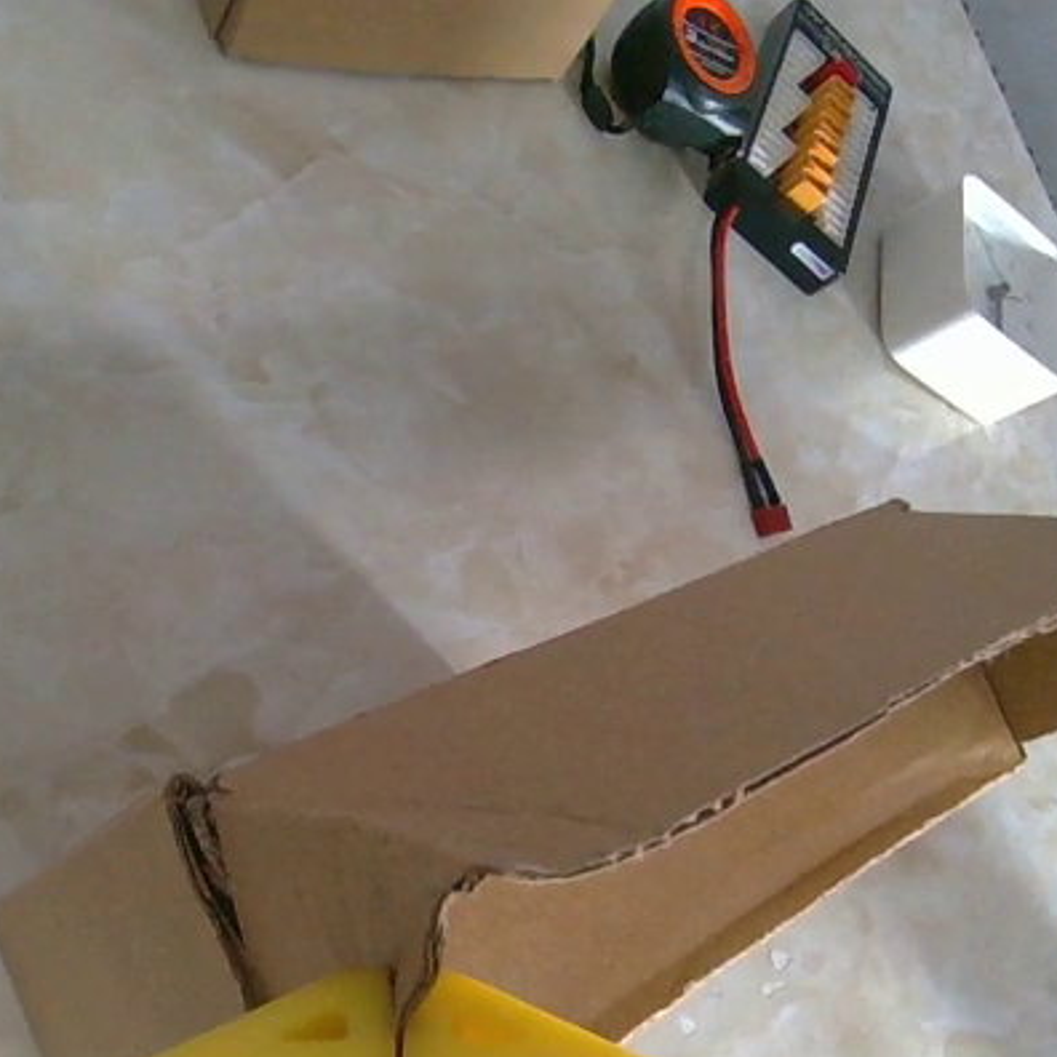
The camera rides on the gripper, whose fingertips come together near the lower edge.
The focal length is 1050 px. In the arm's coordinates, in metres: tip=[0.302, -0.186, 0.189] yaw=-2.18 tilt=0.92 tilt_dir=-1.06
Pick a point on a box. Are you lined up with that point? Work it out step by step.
Box: pixel (577, 823)
Spot straight below the gripper: (31, 1019)
Error right in the image ≈ 0.006 m
Error up in the image ≈ 0.016 m
Image right, in the arm's axes = (cos(yaw), sin(yaw)) = (cos(-2.18), sin(-2.18)) = (-0.572, -0.820)
Image up, in the arm's axes = (-sin(yaw), cos(yaw)) = (0.820, -0.572)
Move = error right × image right + error up × image up = 0.006 × (-0.572, -0.820) + 0.016 × (0.820, -0.572) = (0.010, -0.014) m
New position = tip + move = (0.302, -0.186) + (0.010, -0.014) = (0.312, -0.200) m
Length of the move = √(0.010² + (-0.014)²) = 0.017 m
Lined up (within 0.02 m)? 0.017 < 0.02, so yes
